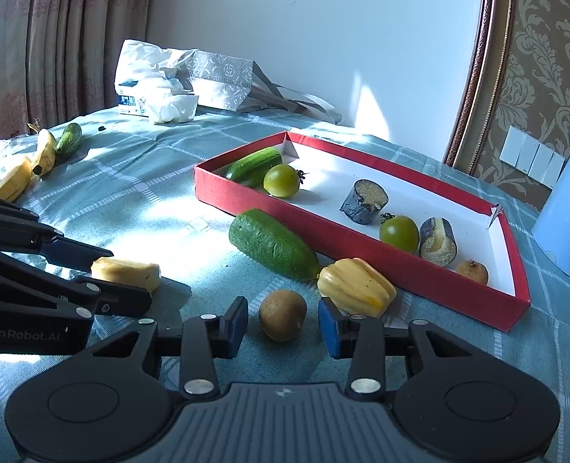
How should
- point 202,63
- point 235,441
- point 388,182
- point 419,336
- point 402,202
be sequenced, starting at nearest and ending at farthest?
point 235,441, point 419,336, point 402,202, point 388,182, point 202,63

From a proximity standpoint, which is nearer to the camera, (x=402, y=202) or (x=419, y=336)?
(x=419, y=336)

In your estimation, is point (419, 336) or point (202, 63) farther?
point (202, 63)

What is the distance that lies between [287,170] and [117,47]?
1.105m

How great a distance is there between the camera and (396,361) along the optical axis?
14.6 cm

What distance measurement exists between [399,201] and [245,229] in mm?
208

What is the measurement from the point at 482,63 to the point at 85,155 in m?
0.775

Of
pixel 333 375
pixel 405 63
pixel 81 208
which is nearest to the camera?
pixel 333 375

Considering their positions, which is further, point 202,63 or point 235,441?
point 202,63

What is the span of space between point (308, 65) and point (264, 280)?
0.753 metres

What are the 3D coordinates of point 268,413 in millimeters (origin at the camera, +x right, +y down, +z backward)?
(-3, 36, -48)

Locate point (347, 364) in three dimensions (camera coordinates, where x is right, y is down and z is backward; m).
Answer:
(0.036, 0.076, -0.147)

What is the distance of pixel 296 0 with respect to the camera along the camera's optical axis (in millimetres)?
638

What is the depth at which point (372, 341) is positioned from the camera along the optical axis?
7.6 cm

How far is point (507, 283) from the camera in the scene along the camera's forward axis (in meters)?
0.204

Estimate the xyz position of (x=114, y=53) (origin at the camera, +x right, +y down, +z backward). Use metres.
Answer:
(-0.682, -0.717, -0.818)

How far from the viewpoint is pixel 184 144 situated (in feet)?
1.263

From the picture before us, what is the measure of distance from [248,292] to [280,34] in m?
0.837

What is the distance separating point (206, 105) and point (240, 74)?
0.330 feet

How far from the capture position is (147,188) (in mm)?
270

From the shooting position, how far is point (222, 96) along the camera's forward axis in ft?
1.794

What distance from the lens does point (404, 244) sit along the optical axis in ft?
0.698

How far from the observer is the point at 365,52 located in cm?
63.2
